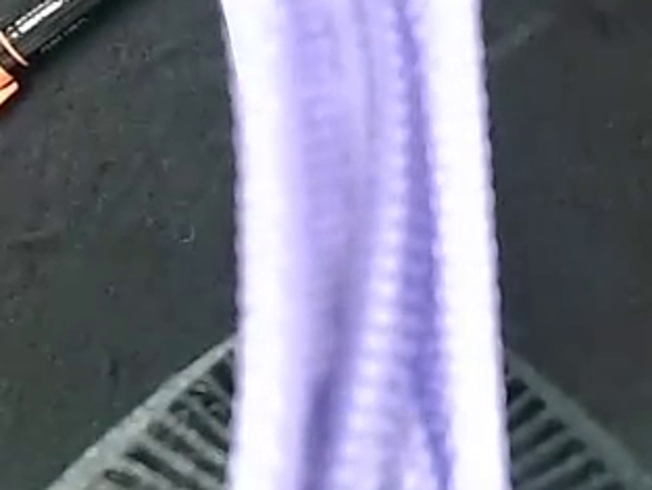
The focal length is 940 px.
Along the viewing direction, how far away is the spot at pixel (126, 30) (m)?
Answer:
0.251 meters
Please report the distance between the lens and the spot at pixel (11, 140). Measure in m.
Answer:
0.254 meters
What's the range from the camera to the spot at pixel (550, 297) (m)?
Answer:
0.254 meters
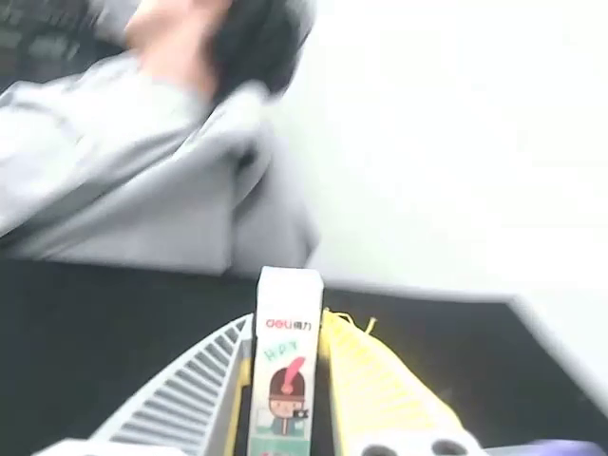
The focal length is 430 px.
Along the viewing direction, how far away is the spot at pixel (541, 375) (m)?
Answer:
0.580 meters
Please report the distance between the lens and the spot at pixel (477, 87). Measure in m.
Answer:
0.814 meters
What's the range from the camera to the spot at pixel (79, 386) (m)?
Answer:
0.324 meters
